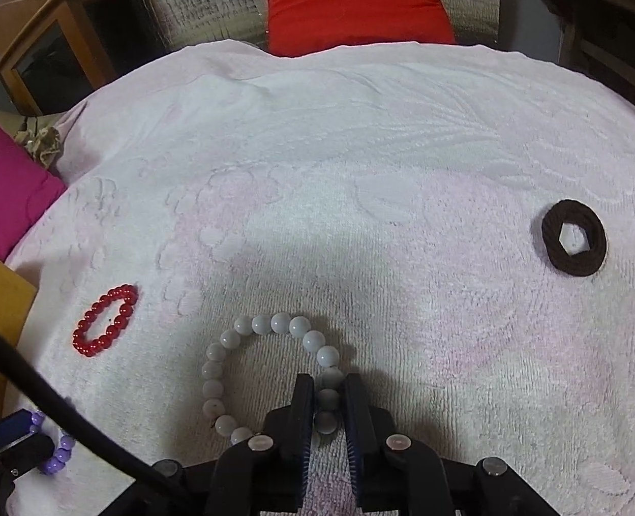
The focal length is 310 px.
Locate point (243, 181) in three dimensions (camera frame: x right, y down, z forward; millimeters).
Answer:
(-52, -54, 212)

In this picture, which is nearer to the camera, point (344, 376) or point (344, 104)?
point (344, 376)

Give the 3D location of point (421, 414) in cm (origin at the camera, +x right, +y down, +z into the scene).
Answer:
(4.1, 6.0, 10.6)

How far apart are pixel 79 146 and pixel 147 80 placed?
0.616ft

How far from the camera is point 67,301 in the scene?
20.8cm

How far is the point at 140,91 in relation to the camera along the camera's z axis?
1.446ft

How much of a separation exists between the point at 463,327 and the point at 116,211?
301 mm

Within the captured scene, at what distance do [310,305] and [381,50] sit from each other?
441 millimetres

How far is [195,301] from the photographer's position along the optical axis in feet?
0.552

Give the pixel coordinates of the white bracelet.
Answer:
[268,370]

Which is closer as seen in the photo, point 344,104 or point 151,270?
point 151,270

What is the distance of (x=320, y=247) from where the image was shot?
165mm

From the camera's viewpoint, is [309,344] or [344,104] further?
[344,104]

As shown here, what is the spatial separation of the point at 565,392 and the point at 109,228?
1.140ft

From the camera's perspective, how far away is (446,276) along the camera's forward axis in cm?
13.9

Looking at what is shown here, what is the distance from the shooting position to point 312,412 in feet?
0.331

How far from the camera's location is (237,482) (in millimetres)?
57

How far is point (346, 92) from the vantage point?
11.39 inches
